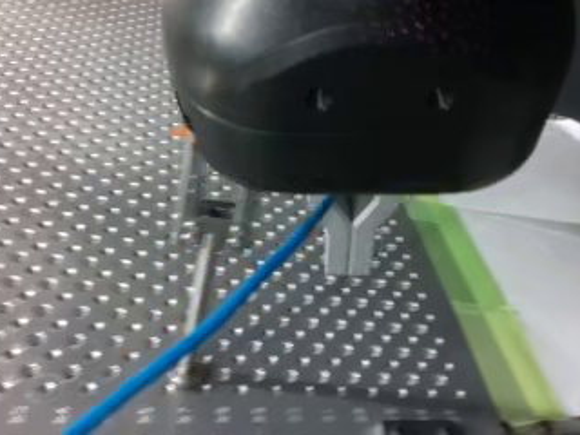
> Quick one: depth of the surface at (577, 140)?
Roughly 74.9 cm
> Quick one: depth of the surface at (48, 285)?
Roughly 33.5 cm
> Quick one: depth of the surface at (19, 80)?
Roughly 48.2 cm
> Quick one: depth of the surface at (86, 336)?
Roughly 31.2 cm
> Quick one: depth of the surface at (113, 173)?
Roughly 42.2 cm
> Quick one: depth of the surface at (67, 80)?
Roughly 50.3 cm
